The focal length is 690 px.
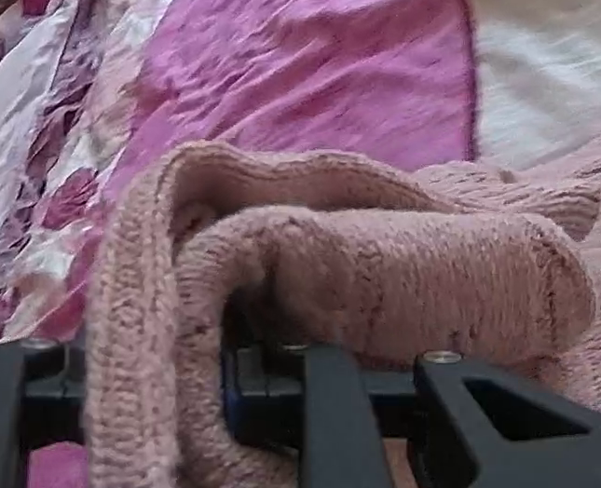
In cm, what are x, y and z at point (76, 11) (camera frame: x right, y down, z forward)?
(-34.4, -36.2, 100.1)

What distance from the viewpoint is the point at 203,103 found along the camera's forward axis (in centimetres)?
62.6

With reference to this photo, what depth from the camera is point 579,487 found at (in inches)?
2.53

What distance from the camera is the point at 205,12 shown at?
727 millimetres

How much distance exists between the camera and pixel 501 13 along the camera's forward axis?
1.244 feet

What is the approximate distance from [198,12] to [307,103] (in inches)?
12.69

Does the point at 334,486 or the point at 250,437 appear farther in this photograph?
the point at 250,437

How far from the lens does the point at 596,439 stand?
72 millimetres

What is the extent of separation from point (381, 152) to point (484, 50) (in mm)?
85

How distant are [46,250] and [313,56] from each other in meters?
0.363

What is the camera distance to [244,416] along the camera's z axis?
0.326 feet

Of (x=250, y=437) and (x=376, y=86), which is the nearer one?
(x=250, y=437)

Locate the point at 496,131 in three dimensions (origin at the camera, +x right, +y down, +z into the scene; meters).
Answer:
(0.103, -0.055, 0.348)

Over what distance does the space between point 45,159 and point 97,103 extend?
0.118 m

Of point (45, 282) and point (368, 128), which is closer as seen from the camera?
point (368, 128)

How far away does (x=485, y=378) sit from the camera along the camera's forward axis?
0.091 meters

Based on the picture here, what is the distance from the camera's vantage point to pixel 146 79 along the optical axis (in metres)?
0.728

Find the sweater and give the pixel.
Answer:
(332, 250)
